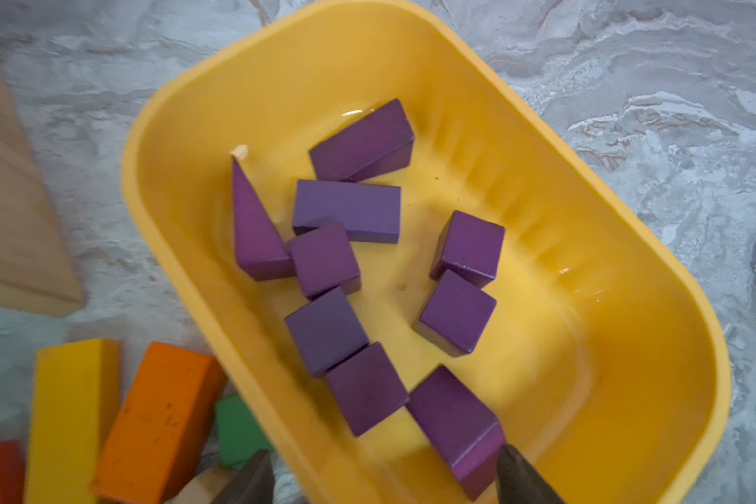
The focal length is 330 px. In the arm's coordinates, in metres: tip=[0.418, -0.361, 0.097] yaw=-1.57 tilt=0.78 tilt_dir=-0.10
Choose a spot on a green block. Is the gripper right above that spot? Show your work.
Green block: at (241, 429)
Spot straight below the gripper: (372, 429)
Gap right in the image ≈ -0.062 m
Gap up in the image ≈ 0.002 m
Image right, in the arm's axes = (cos(yaw), sin(yaw)) = (cos(-1.57), sin(-1.57)) = (0.001, -1.000)
Image up, in the arm's axes = (-sin(yaw), cos(yaw)) = (1.000, 0.001)
Move = gap right · image right + gap up · image up = -0.062 · (0.001, -1.000) + 0.002 · (1.000, 0.001) = (0.002, 0.062) m
Target = tip + move = (0.418, -0.361) + (0.002, 0.062) = (0.420, -0.299) m
Length of the move = √(0.002² + 0.062²) = 0.062 m
Lined up (within 0.02 m)? 0.062 ≥ 0.02, so no
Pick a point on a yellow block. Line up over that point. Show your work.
Yellow block: at (68, 445)
Spot straight below the gripper: (372, 429)
Gap right in the image ≈ -0.138 m
Gap up in the image ≈ -0.004 m
Image right, in the arm's axes = (cos(yaw), sin(yaw)) = (cos(-1.57), sin(-1.57)) = (0.001, -1.000)
Image up, in the arm's axes = (-sin(yaw), cos(yaw)) = (1.000, 0.001)
Move = gap right · image right + gap up · image up = -0.138 · (0.001, -1.000) + (-0.004) · (1.000, 0.001) = (-0.004, 0.138) m
Target = tip + move = (0.418, -0.361) + (-0.004, 0.138) = (0.414, -0.223) m
Length of the move = √((-0.004)² + 0.138²) = 0.138 m
Lined up before moving (within 0.02 m)? 0.138 ≥ 0.02, so no
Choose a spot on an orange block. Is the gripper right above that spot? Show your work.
Orange block: at (160, 425)
Spot straight below the gripper: (372, 429)
Gap right in the image ≈ -0.092 m
Gap up in the image ≈ 0.005 m
Image right, in the arm's axes = (cos(yaw), sin(yaw)) = (cos(-1.57), sin(-1.57)) = (0.001, -1.000)
Image up, in the arm's axes = (-sin(yaw), cos(yaw)) = (1.000, 0.001)
Move = gap right · image right + gap up · image up = -0.092 · (0.001, -1.000) + 0.005 · (1.000, 0.001) = (0.005, 0.092) m
Target = tip + move = (0.418, -0.361) + (0.005, 0.092) = (0.423, -0.269) m
Length of the move = √(0.005² + 0.092²) = 0.092 m
Lined up (within 0.02 m)? 0.092 ≥ 0.02, so no
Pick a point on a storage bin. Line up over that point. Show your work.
Storage bin: at (671, 303)
Spot straight below the gripper: (372, 429)
Gap right in the image ≈ 0.125 m
Gap up in the image ≈ 0.051 m
Image right, in the arm's axes = (cos(yaw), sin(yaw)) = (cos(-1.57), sin(-1.57)) = (0.001, -1.000)
Image up, in the arm's axes = (-sin(yaw), cos(yaw)) = (1.000, 0.001)
Move = gap right · image right + gap up · image up = 0.125 · (0.001, -1.000) + 0.051 · (1.000, 0.001) = (0.051, -0.125) m
Target = tip + move = (0.418, -0.361) + (0.051, -0.125) = (0.469, -0.486) m
Length of the move = √(0.051² + (-0.125)²) = 0.135 m
Lined up before moving (within 0.02 m)? 0.135 ≥ 0.02, so no
